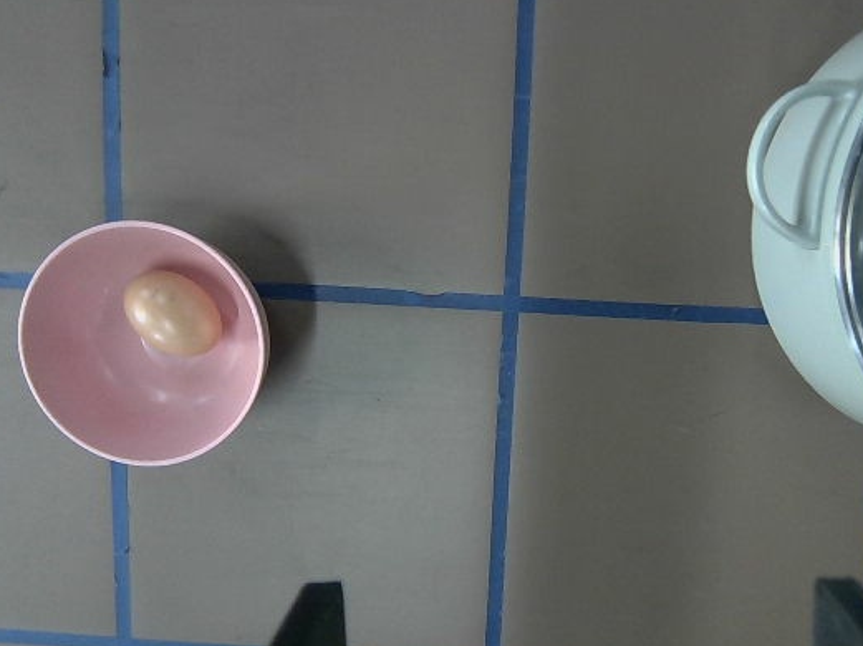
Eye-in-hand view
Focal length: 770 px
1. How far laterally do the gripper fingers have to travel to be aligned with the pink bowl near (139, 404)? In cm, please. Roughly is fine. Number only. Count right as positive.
-23
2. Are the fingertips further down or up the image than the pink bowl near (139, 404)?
down
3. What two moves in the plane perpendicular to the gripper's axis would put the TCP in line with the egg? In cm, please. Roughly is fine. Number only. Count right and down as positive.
(-21, -4)
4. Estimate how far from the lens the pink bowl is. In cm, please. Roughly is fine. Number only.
45
